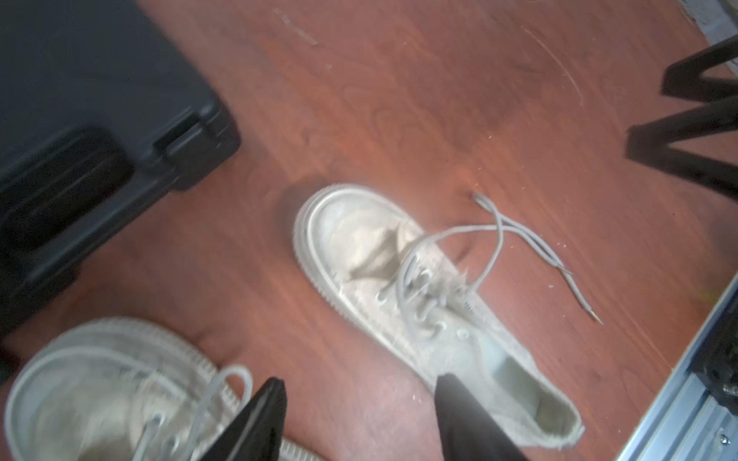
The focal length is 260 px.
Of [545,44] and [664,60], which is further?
[664,60]

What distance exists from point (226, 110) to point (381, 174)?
0.458 ft

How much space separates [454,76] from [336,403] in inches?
13.16

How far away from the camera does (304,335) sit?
226 millimetres

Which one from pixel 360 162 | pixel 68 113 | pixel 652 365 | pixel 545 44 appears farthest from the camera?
pixel 545 44

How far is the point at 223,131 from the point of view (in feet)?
0.641

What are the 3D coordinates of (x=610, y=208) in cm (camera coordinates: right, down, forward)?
(28.8, -3.2, 30.1)

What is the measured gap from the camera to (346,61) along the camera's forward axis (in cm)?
27.0

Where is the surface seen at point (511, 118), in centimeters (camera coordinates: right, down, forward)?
(16.9, -12.7, 29.4)

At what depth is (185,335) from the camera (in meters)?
0.210

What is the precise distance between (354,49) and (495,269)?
0.261 metres

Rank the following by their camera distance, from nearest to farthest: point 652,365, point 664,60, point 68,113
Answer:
point 68,113 < point 652,365 < point 664,60

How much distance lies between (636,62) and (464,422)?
503 millimetres

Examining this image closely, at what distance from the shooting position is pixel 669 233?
0.310 metres

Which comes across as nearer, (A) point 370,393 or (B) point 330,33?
(A) point 370,393

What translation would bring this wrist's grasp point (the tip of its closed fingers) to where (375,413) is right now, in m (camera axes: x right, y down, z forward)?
(0.010, 0.093, 0.131)

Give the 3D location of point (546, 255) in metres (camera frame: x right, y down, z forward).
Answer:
(0.194, 0.017, 0.274)

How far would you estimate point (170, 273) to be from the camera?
21.5 centimetres

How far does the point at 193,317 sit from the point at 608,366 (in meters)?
0.411

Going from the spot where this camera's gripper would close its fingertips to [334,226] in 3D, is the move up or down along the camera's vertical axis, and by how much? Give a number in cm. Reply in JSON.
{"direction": "up", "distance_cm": 5.8}

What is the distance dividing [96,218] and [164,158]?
0.059 metres

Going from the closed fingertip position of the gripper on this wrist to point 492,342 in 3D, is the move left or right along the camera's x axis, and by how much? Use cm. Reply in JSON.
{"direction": "right", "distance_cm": 9.2}

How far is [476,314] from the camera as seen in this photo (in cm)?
18.6

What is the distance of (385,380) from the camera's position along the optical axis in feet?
0.758

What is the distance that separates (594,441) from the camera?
0.850 ft

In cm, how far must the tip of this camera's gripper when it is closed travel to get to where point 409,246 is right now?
11.9
